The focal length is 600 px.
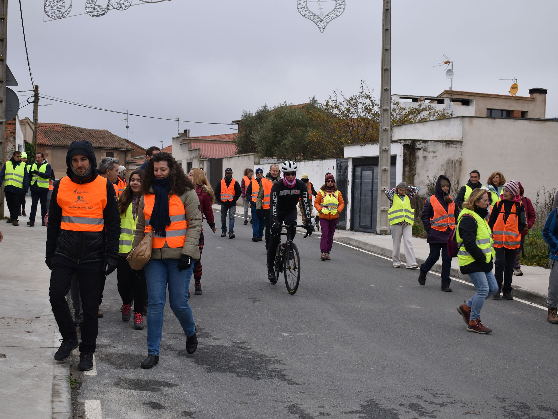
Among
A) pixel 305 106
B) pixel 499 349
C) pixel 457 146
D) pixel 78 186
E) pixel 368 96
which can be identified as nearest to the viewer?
pixel 78 186

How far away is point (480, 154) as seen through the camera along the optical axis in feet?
70.8

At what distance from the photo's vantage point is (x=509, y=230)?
940cm

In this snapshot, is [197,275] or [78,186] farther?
[197,275]

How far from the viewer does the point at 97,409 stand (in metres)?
4.50

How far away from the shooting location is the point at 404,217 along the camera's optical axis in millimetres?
12187

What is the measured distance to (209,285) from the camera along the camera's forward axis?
9.76 metres

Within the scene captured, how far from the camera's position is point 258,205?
1413cm

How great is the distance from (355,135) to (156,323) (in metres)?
29.2

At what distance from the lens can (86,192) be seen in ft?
17.1

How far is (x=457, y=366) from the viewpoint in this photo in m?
5.92

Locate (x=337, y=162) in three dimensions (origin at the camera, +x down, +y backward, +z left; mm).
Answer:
(-1829, -23536, -2275)

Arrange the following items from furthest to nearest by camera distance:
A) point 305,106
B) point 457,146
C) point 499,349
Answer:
point 305,106
point 457,146
point 499,349

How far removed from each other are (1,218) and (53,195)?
1310 centimetres

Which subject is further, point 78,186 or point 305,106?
point 305,106

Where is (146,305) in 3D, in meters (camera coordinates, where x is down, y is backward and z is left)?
(1.18, -7.42, 1.64)

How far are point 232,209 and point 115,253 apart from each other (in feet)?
38.2

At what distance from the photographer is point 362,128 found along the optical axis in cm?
3410

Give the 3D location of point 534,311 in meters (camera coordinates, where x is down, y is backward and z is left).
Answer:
(1.47, -8.74, -3.67)

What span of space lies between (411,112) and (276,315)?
29.1 metres

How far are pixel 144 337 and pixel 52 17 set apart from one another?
909cm

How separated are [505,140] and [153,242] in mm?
19341
